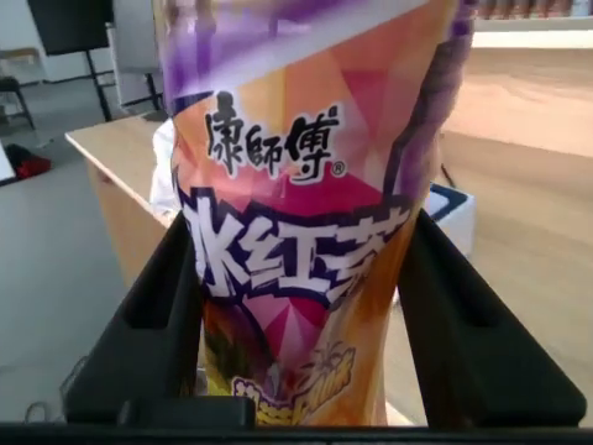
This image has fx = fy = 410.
1. Is the distance from the camera to the surface at x=274, y=162 smaller than the distance from the camera to the surface at x=557, y=328?
Yes.
2. How far does the camera sit from the surface at x=525, y=162? Give it in millimetres. A rough figure will do. Answer in a sentence.
It's about 608 millimeters away.
3. How far off is the surface at x=242, y=361 from whoever took this picture? Give it in millimetres. A rough figure will do. Tell me briefly.
95 millimeters, roughly.
4. Report the depth value at the surface at x=533, y=382. Give it in millimetres. A rough figure will do. Answer in a sentence.
The depth is 71 millimeters.
